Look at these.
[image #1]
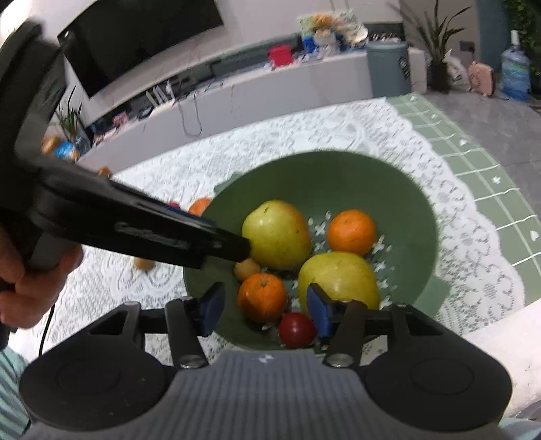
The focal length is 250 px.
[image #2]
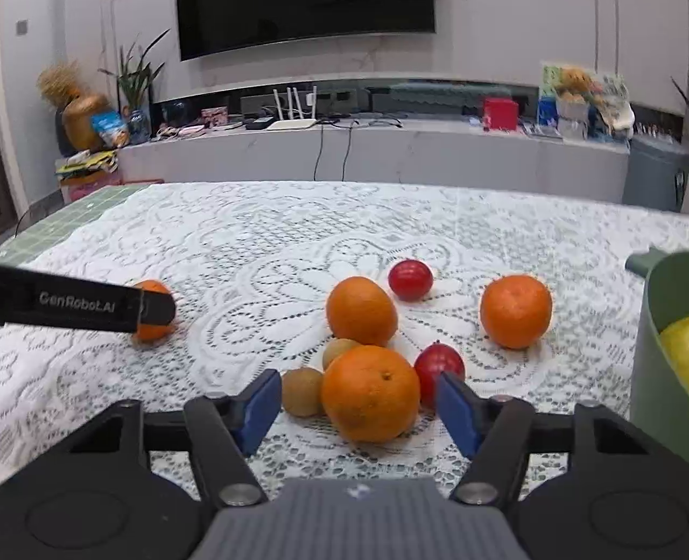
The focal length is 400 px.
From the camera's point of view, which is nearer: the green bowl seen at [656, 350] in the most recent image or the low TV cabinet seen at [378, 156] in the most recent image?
The green bowl
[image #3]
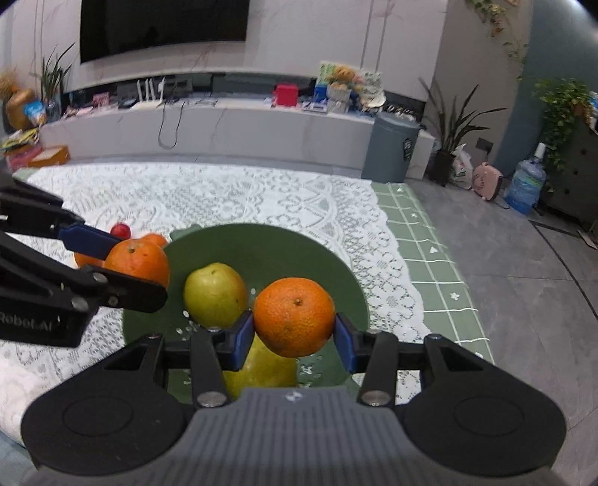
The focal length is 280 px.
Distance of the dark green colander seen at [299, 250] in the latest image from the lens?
Around 0.284 metres
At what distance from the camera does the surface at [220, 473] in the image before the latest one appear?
Around 0.063 metres
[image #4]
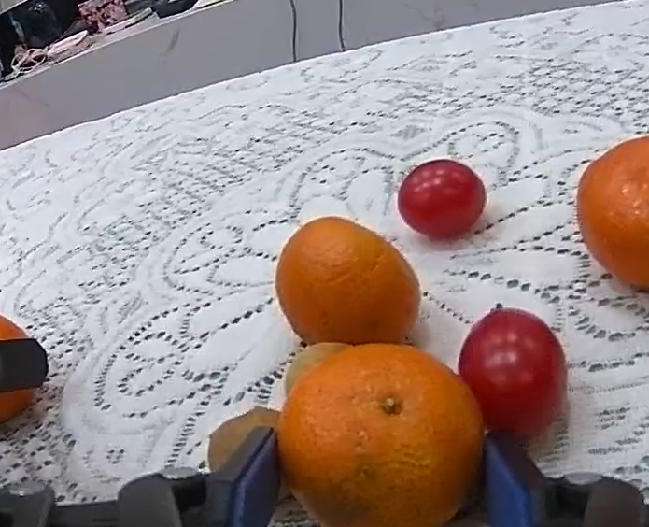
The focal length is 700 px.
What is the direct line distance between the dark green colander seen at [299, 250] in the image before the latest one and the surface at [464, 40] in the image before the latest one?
Around 2.034 metres
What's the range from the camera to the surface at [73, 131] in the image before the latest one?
Around 1.364 metres
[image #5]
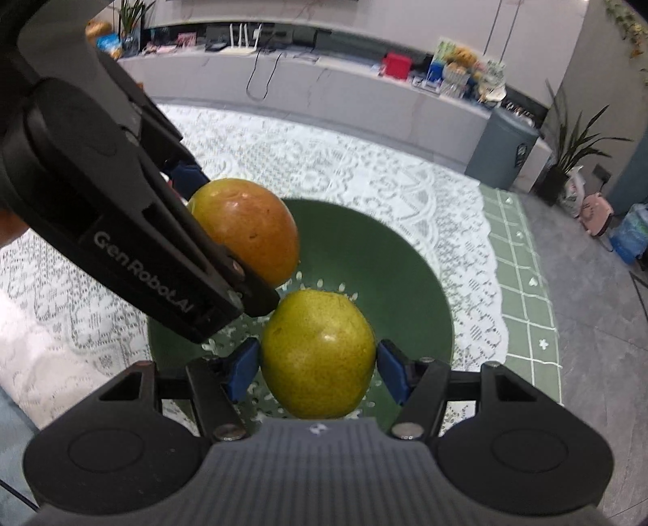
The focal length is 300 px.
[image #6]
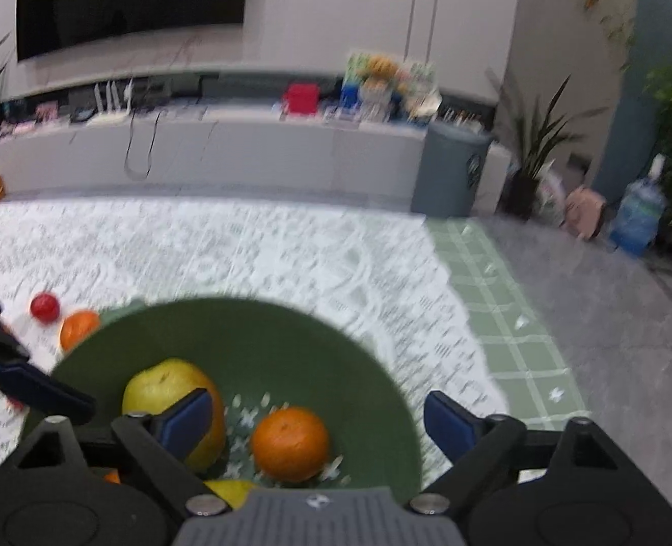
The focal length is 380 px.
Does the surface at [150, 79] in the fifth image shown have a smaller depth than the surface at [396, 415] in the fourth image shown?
Nope
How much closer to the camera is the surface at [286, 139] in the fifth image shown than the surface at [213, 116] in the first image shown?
1.047 metres
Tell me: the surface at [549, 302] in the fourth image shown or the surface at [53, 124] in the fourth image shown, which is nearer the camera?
The surface at [549, 302] in the fourth image shown
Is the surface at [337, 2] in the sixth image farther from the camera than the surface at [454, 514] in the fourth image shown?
Yep
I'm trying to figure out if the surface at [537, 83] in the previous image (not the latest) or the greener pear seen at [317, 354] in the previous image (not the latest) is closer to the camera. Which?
The greener pear seen at [317, 354] in the previous image (not the latest)
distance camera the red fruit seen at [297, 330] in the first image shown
Around 0.179 metres
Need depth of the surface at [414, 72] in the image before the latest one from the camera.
Around 1.379 metres
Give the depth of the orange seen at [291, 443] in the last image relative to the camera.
Around 0.198 metres
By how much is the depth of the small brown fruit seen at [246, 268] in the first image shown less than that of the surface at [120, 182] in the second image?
1.709 metres
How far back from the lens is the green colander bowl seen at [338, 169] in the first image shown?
Around 0.244 metres
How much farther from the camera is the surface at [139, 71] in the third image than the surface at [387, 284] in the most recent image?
0.975 metres
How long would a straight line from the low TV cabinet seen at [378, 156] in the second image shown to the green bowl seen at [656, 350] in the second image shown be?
Around 1.514 metres
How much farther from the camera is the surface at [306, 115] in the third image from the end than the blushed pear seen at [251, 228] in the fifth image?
0.289 metres
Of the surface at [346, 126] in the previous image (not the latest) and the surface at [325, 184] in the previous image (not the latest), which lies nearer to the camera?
The surface at [325, 184] in the previous image (not the latest)
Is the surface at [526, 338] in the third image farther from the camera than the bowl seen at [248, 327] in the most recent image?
Yep
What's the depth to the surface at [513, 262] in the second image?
Around 0.335 metres
